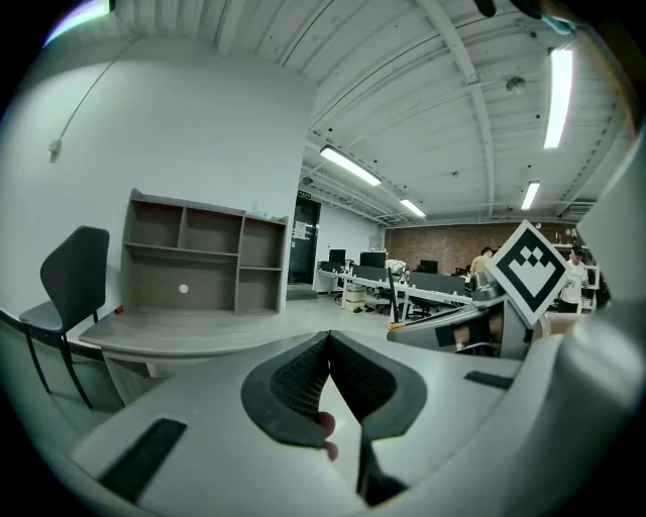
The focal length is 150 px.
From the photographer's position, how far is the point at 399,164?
7.734 ft

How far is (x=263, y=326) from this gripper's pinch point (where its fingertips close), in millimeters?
719

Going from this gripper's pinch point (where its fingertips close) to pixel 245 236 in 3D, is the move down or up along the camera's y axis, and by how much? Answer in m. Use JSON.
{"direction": "up", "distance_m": 0.179}

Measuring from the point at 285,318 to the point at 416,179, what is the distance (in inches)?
135.77

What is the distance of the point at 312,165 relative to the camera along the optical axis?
262.0 cm

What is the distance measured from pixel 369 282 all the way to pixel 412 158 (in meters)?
2.320

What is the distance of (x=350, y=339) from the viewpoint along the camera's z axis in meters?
0.089

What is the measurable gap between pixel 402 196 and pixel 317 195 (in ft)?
6.953

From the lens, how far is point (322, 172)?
281.3 cm

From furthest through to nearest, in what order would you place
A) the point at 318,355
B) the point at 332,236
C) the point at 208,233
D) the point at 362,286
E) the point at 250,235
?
1. the point at 332,236
2. the point at 362,286
3. the point at 250,235
4. the point at 208,233
5. the point at 318,355

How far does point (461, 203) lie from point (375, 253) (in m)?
2.961

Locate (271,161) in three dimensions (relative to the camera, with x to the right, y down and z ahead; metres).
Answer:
(-0.379, -0.668, 0.923)

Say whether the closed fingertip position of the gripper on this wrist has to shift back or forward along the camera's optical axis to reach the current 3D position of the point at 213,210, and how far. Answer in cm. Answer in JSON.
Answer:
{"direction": "forward", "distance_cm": 55.0}

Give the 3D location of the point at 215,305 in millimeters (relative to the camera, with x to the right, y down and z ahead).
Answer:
(-660, 291, 776)

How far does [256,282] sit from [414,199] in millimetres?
4248

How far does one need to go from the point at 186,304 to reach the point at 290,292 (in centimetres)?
295.8

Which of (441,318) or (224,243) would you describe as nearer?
(441,318)

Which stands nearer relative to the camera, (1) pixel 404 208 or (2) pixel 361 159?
(2) pixel 361 159

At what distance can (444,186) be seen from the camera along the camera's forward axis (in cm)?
266.2

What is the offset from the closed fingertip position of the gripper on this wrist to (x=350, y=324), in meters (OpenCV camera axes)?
(0.426, 1.117, 2.377)

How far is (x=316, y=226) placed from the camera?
4.165 meters

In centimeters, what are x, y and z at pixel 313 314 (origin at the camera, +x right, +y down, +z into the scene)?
(-23.3, 110.0, 279.7)

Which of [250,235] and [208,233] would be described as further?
[250,235]

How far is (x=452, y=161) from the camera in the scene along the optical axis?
1.872 m

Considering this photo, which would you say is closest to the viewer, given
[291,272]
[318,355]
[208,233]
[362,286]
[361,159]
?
[318,355]

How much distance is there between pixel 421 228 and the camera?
469.5 centimetres

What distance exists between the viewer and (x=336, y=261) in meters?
3.729
